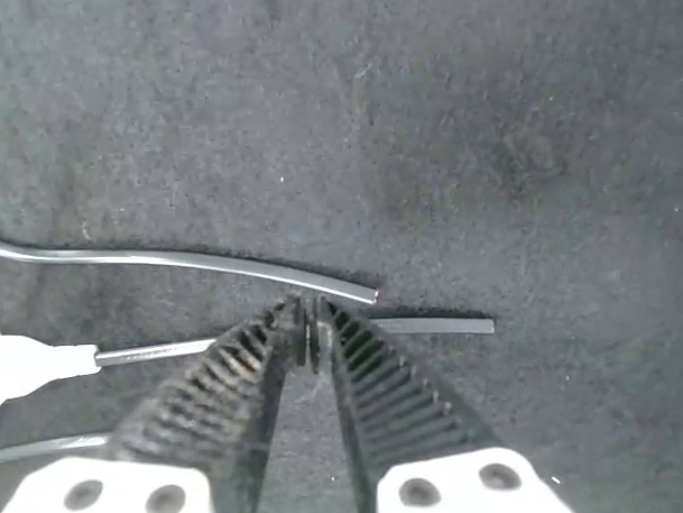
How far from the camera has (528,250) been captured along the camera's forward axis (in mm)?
150

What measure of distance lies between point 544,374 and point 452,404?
0.08m

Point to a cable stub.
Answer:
(433,327)

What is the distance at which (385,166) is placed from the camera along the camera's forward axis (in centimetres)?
14.5

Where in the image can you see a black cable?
(185,259)

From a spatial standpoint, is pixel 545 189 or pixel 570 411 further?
pixel 570 411

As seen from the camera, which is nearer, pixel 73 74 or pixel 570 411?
pixel 73 74

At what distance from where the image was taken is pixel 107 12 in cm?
13.8

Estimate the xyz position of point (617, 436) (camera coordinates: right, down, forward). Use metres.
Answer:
(0.088, 0.057, 0.166)

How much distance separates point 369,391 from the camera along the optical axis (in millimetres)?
97

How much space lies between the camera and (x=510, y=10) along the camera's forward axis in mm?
131

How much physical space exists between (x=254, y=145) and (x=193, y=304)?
0.180 ft

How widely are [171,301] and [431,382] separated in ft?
0.32

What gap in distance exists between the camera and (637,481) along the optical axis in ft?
0.56

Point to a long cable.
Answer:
(208, 262)

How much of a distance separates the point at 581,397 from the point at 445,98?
10.2 cm

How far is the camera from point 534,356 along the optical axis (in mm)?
160

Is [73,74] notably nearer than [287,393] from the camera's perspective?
Yes

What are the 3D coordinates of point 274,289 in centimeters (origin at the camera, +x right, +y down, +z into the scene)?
(-2.1, 1.0, 15.9)

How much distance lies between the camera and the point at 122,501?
72mm
